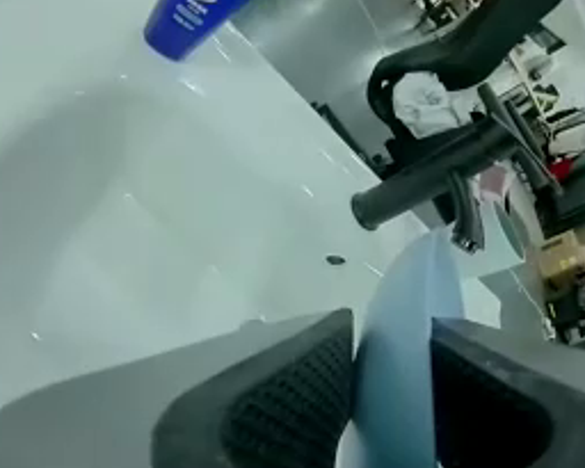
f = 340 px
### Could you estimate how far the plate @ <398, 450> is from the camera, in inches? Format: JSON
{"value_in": 3.9}

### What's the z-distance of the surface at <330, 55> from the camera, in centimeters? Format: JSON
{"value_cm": 152.3}

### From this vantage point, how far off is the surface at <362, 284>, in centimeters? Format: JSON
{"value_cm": 34.9}

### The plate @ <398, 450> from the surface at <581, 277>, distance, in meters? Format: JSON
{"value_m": 3.501}

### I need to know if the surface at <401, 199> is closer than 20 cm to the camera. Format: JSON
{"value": false}

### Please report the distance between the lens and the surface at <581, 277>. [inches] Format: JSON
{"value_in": 98.0}

